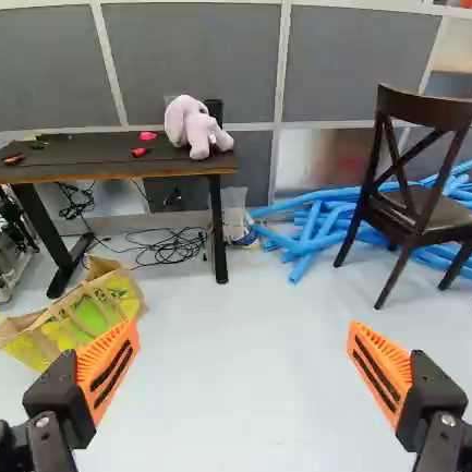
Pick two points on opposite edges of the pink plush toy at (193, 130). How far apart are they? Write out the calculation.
Actual size ≈ 25.5 cm
Opposite edges: (170, 102), (209, 150)
Size in the image = sqrt((209 - 170)^2 + (150 - 102)^2) = 62 px
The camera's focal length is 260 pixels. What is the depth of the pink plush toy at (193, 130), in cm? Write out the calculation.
Depth = focal length * actual size / size in the image = 260 * 25.5 / 62 = 106.9 cm
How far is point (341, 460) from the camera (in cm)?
82.1
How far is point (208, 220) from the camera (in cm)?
185.1
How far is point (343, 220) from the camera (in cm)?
162.6
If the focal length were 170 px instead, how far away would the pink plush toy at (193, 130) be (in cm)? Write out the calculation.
Depth = focal length * actual size / size in the image = 170 * 25.5 / 62 = 69.9 cm
